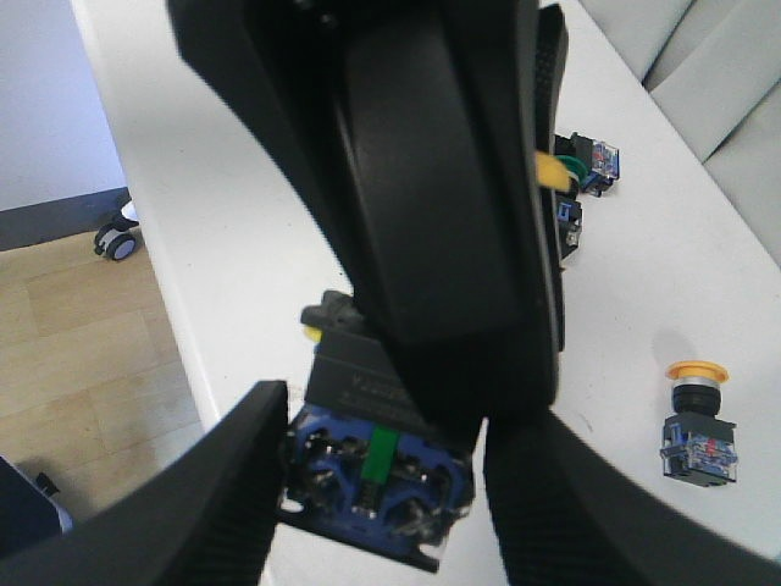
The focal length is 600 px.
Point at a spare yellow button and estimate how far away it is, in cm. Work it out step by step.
Pixel: (696, 415)
Edges: (699, 361), (699, 485)
Apparent span = 485 - 361 = 124 px
True span ≈ 8.0 cm
Depth = focal length · true span / apparent span = 600 · 8.0 / 124 = 38.7 cm
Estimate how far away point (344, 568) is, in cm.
33.5
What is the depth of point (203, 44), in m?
0.078
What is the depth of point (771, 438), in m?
0.433
